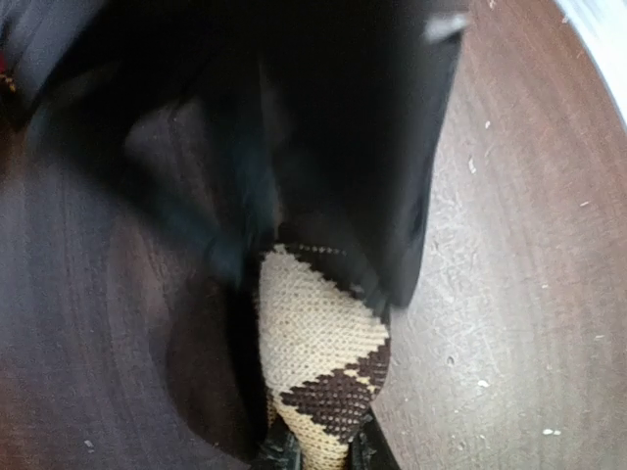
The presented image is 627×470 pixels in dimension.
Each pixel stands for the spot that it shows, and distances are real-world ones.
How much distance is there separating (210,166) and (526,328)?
138 millimetres

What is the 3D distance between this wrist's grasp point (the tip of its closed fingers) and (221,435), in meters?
0.040

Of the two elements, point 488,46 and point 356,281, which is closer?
point 356,281

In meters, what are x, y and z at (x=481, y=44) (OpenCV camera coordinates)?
(0.079, -0.099, 0.130)

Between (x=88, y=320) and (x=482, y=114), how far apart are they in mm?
180

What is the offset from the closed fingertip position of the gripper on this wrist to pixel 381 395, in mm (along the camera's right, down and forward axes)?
(20, 0, 14)

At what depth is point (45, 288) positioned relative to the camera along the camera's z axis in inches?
3.92

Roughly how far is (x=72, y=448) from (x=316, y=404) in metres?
0.116

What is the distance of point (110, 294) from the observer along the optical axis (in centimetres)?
10.2

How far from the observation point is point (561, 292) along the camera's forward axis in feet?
0.386

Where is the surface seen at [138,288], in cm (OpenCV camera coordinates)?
(-6.5, 1.5, 10.4)

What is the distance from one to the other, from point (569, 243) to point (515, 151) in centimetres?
4.9

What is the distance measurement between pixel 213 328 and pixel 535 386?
0.433 ft

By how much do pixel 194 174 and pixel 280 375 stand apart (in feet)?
0.248

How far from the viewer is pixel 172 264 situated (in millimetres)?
106

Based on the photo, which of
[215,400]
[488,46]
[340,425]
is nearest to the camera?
[340,425]

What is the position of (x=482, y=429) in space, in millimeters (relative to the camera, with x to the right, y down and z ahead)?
(65, 74, 108)

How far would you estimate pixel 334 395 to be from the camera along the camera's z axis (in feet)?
0.233

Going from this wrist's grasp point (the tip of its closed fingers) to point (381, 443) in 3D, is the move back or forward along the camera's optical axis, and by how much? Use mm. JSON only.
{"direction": "back", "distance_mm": 26}

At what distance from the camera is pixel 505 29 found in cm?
13.3

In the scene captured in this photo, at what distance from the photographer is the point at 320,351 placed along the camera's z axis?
0.073 m

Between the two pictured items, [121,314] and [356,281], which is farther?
[121,314]

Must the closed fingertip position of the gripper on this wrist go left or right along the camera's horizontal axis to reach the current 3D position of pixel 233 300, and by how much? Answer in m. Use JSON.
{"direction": "left", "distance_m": 0.031}

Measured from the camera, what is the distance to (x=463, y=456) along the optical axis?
0.106m

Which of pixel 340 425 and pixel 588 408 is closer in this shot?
pixel 340 425

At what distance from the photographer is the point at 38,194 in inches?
4.07

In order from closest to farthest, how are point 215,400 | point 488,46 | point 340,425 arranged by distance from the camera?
point 340,425, point 215,400, point 488,46
